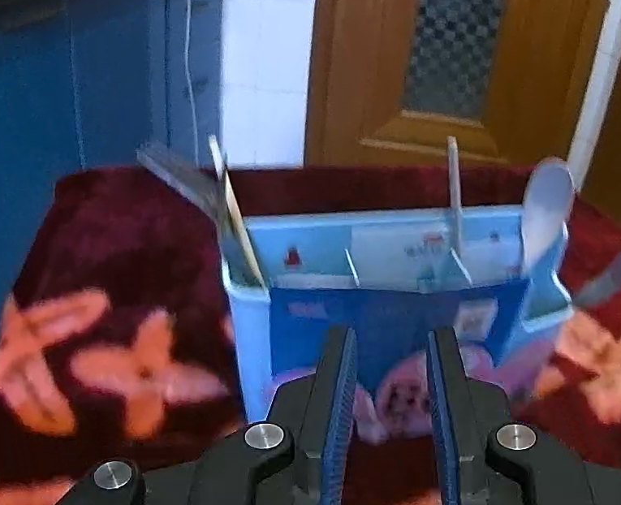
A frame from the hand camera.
Along the viewing direction, how far away is the light-blue compartmented plastic utensil caddy at <391, 288> (centimeters)? Round it. Format: JSON
Answer:
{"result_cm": 21}
